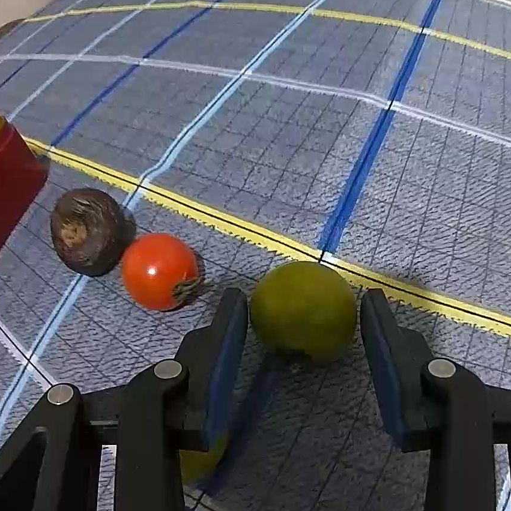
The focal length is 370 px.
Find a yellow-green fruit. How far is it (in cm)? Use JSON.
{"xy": [303, 306], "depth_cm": 10.8}
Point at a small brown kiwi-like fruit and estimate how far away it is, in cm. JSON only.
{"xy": [89, 225], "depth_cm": 14.5}
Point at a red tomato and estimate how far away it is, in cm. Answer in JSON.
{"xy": [160, 268], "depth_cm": 12.8}
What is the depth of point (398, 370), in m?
0.078
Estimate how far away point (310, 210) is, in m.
0.168
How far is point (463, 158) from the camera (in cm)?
18.0
